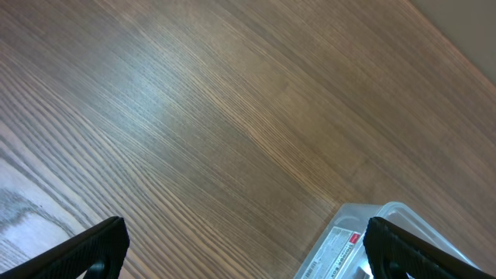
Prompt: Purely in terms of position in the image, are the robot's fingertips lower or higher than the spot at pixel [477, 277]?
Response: The robot's fingertips are higher in the image.

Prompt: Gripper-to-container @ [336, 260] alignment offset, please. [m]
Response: To face the container @ [336, 260] head-on, the hand should translate 0.096 meters to the right and 0.164 meters down.

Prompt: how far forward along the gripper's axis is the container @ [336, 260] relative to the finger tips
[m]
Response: Ignoring sideways offset, the container @ [336, 260] is ahead of the fingertips along the gripper's axis by 0.116 meters.

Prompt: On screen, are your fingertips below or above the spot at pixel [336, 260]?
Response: In the 2D image, the fingertips are above the spot at pixel [336, 260].

